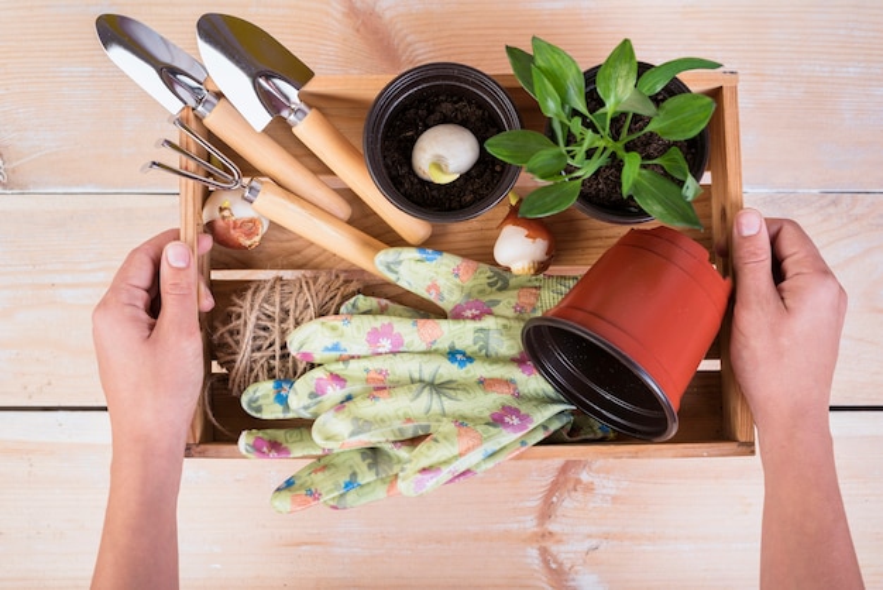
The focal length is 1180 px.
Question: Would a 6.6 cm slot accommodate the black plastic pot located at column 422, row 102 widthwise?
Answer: No

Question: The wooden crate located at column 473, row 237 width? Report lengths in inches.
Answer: About 10.6 in

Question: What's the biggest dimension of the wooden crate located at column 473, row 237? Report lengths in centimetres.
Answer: About 38.7 cm

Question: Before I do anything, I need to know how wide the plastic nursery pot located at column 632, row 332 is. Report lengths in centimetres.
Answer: About 12.5 cm

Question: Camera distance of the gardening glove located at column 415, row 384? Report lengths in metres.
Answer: About 0.819 m

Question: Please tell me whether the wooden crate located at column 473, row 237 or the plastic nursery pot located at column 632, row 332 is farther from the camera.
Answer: The wooden crate

